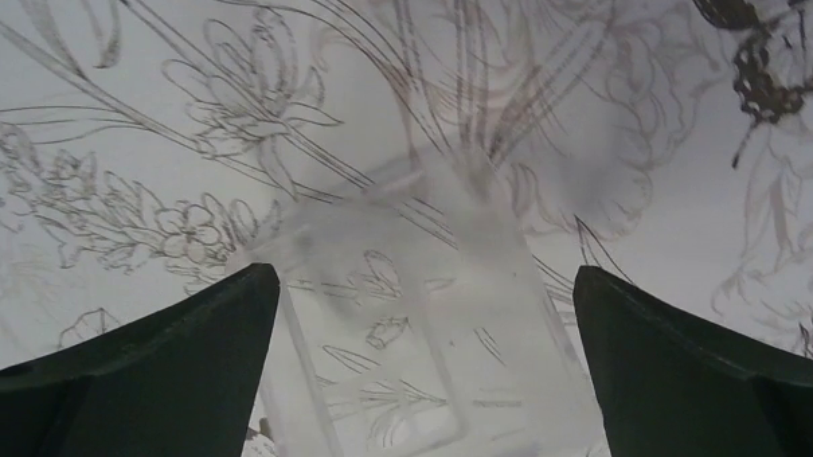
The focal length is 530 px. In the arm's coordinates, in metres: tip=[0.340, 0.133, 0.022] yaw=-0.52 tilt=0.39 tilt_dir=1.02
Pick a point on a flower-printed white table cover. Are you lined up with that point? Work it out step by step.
Flower-printed white table cover: pixel (222, 51)
Spot straight below the gripper: (410, 243)
Offset right in the image ~ -0.048 m
Offset up in the image ~ 0.059 m
Image right, in the arm's axes = (cos(yaw), sin(yaw)) = (cos(-0.52), sin(-0.52)) = (0.868, -0.497)
Image up, in the arm's axes = (-sin(yaw), cos(yaw)) = (0.497, 0.868)
Move = offset right * image right + offset up * image up = -0.048 * (0.868, -0.497) + 0.059 * (0.497, 0.868) = (-0.012, 0.075) m
Goal = tip + move = (0.340, 0.133) + (-0.012, 0.075) = (0.328, 0.208) m
Distance to move = sqrt((-0.012)**2 + 0.075**2) = 0.076 m
Lined up (within 0.02 m)? 0.076 >= 0.02, so no
